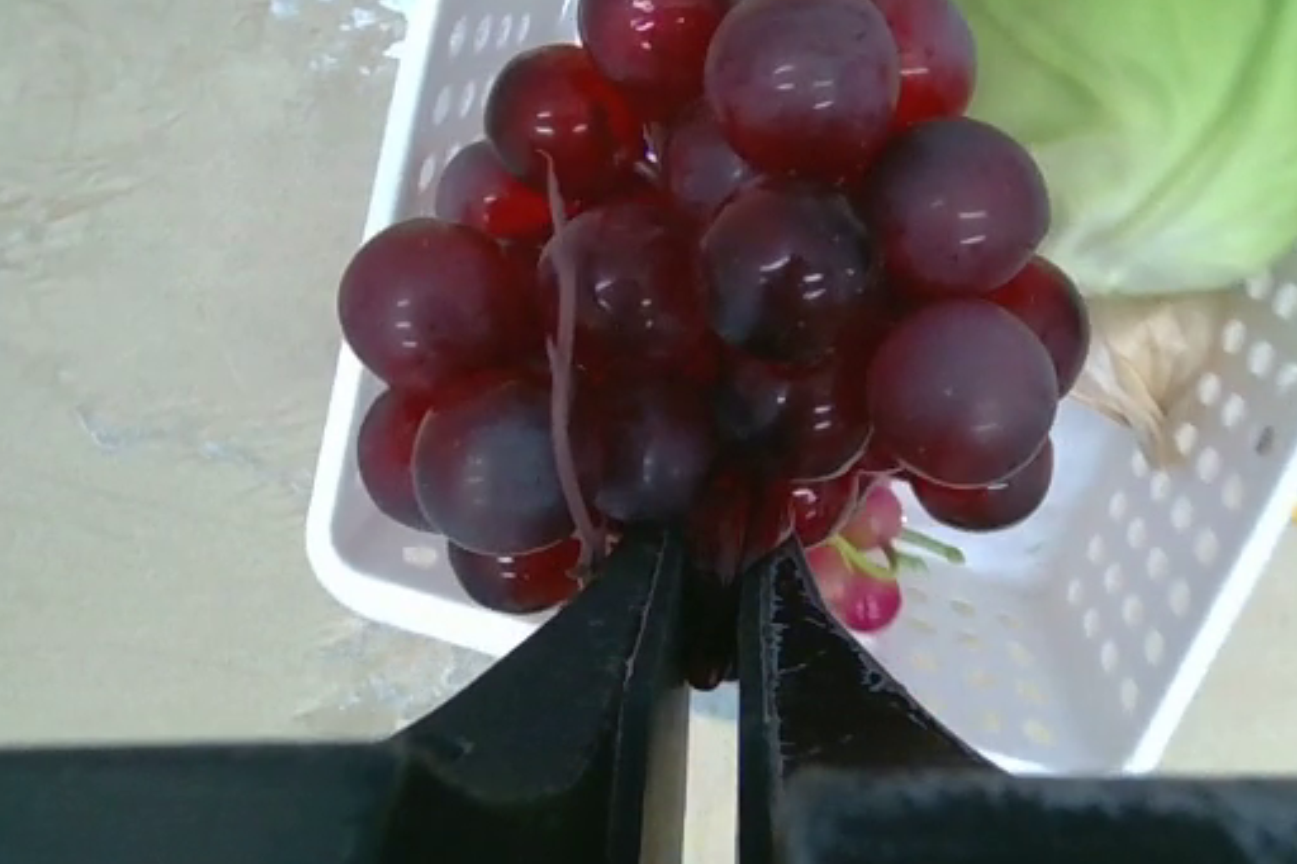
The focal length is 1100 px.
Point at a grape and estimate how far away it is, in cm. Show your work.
Pixel: (730, 272)
Edge pixels: (791, 183), (791, 363)
Size in pixels = 363 - 183 = 180 px
Physical size ≈ 1.9 cm
Depth = focal length · physical size / size in pixels = 1100 · 1.9 / 180 = 11.6 cm
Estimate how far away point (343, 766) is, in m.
0.032
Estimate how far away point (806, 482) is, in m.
0.128
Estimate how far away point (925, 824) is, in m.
0.032
